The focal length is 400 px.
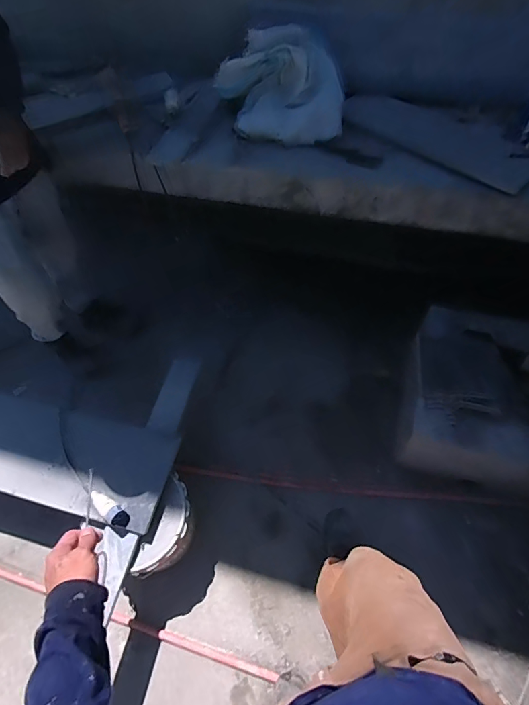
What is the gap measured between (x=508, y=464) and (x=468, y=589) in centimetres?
40.8

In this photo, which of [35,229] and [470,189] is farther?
[35,229]

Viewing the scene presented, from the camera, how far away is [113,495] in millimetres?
1177

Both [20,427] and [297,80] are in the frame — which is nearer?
[297,80]

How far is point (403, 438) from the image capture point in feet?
4.68

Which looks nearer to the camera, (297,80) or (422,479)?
(297,80)

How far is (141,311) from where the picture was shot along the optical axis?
165.5cm

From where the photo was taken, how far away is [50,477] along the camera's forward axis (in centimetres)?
119.7

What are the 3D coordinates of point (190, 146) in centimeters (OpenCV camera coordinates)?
(-21.3, -59.2, 116.4)

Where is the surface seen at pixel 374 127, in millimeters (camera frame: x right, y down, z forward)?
(349, -712, 1279)

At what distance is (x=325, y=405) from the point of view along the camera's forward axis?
1.53m

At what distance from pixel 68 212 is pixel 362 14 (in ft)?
3.50

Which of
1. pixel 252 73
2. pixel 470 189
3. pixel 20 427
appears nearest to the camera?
pixel 470 189

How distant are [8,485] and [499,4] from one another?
1.92 meters

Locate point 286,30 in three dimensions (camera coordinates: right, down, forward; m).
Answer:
(0.062, -0.922, 1.159)

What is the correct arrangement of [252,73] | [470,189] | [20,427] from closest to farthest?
[470,189], [252,73], [20,427]

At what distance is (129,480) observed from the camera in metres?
1.20

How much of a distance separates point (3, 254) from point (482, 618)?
1.71 metres

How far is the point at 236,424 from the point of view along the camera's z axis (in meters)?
1.49

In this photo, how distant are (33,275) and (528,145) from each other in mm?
1449

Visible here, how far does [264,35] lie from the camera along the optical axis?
115.3 centimetres

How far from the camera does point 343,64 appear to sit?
1.21 meters

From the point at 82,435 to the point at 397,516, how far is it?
1.06m
